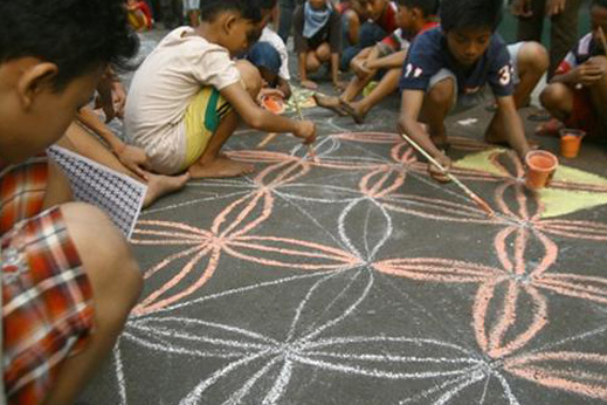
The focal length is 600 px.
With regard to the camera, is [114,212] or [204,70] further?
[204,70]

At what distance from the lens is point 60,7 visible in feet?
3.33

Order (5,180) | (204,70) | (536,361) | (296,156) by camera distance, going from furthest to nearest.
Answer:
(296,156)
(204,70)
(536,361)
(5,180)

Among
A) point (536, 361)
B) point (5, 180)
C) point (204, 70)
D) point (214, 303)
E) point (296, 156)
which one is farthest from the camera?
point (296, 156)

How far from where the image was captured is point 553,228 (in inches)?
87.1

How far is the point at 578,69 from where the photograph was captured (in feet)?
9.37

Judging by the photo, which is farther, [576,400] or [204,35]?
[204,35]

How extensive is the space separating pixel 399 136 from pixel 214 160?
1.13 meters

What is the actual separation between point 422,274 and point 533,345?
17.9 inches

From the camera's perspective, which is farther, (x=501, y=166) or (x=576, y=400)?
(x=501, y=166)

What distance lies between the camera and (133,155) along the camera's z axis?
259cm

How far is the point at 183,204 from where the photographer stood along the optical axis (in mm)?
2583

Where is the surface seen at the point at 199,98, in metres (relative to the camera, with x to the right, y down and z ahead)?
(-0.48, -0.47, 2.74)

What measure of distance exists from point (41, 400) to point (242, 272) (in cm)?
106

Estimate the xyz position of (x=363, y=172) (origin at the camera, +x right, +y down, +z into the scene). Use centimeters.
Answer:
(29, -14, 288)

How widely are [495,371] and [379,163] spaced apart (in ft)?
5.45

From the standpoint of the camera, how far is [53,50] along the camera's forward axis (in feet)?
3.35

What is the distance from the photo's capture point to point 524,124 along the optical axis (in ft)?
11.6

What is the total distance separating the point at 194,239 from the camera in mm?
2247

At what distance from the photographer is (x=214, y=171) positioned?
113 inches

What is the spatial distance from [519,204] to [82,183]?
171cm

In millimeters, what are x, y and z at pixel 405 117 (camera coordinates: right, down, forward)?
(477, -397, 2784)

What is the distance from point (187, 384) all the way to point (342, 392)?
0.38m
